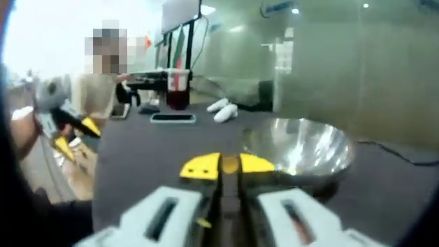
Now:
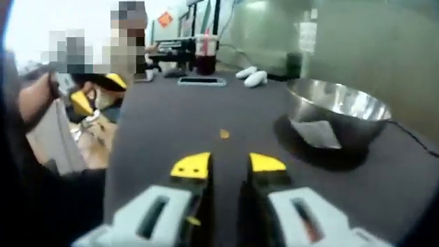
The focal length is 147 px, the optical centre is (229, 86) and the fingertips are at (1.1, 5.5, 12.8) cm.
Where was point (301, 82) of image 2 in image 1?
[261, 125]
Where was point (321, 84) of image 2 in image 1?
[282, 123]
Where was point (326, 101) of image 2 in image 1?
[289, 140]
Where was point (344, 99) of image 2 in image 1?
[308, 137]
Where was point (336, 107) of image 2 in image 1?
[299, 146]
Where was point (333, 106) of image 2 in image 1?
[296, 146]
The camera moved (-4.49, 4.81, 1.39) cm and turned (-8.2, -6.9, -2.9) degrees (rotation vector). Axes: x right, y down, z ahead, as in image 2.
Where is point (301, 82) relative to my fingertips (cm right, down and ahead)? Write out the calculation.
Match in image 1: (261, 125)
Lens distortion: too large to triangulate
Estimated depth ~ 26.3 cm
Right of the camera ~ 14.0 cm
Down from the camera ~ -0.9 cm
Offset = (right, down, depth) - fingertips = (14.0, -0.9, 26.3) - (1.1, 5.5, 12.8) = (12.9, -6.4, 13.5) cm
Between the fingers? no
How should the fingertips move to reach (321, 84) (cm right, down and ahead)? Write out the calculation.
Match in image 1: (282, 123)
Lens distortion: too large to triangulate
Estimated depth ~ 26.2 cm
Right of the camera ~ 18.8 cm
Down from the camera ~ -0.5 cm
Offset = (right, down, depth) - fingertips = (18.8, -0.5, 26.2) - (1.1, 5.5, 12.8) = (17.7, -6.0, 13.4) cm
Between the fingers? no
